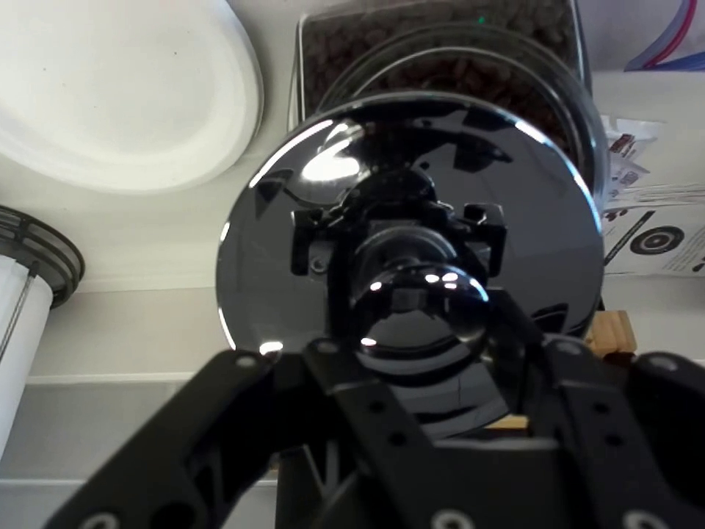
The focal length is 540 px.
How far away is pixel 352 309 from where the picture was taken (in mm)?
162

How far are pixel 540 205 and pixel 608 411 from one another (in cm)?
10.1

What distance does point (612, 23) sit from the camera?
1.107 ft

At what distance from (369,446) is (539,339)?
0.065 meters

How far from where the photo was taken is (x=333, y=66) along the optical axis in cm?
25.0

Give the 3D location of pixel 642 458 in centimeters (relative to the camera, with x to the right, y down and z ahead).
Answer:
(4.5, 3.0, 8.7)

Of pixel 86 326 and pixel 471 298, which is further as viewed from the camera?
pixel 86 326

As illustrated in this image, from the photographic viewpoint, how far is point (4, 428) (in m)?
0.441

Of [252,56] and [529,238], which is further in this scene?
[252,56]

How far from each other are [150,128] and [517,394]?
347 mm

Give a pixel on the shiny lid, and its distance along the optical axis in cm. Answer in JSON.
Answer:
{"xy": [275, 271], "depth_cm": 19.4}

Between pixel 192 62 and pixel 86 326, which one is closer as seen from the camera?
pixel 192 62

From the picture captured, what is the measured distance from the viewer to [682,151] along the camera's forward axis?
1.399ft

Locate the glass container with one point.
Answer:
[374,36]

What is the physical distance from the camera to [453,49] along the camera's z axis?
234 millimetres

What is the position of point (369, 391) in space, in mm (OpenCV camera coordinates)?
(3, 24, 101)

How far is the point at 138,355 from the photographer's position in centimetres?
56.0

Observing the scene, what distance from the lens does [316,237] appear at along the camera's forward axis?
189mm

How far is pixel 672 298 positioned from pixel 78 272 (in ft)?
1.987
